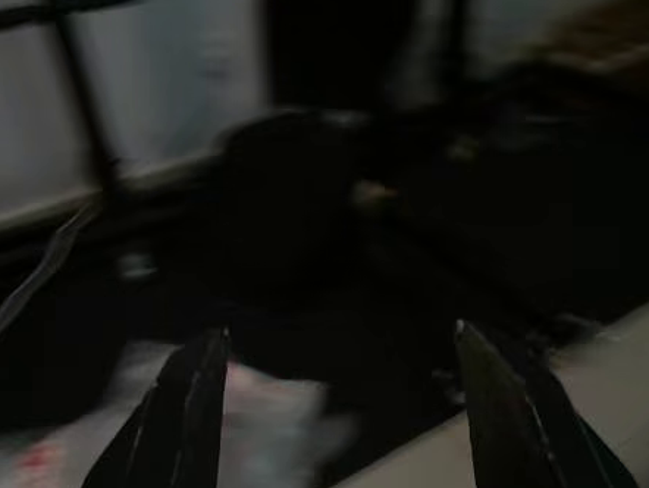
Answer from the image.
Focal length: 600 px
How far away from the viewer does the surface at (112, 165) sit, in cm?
105.0 centimetres, roughly.
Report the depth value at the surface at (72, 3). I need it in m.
I'd estimate 0.894 metres.
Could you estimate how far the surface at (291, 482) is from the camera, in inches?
Maybe 30.7 inches.
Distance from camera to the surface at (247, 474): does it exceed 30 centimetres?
yes
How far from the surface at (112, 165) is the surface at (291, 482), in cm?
Approximately 62.3 centimetres.
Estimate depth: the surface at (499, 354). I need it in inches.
Estimated at 3.6 inches.
